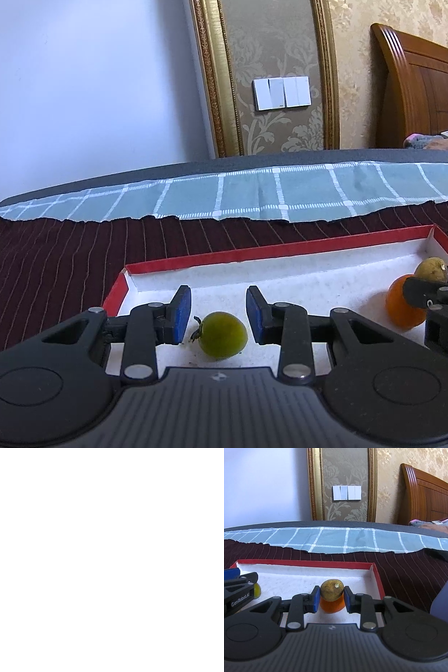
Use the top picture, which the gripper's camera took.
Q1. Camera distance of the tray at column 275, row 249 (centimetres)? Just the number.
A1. 23.1

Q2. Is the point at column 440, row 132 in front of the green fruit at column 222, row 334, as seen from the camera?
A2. no

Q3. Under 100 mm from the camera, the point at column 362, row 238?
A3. no

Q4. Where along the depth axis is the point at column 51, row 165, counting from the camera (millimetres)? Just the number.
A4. 722

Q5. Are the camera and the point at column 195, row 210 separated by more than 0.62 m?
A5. no

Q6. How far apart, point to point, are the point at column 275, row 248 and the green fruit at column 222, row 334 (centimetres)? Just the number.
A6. 9.2

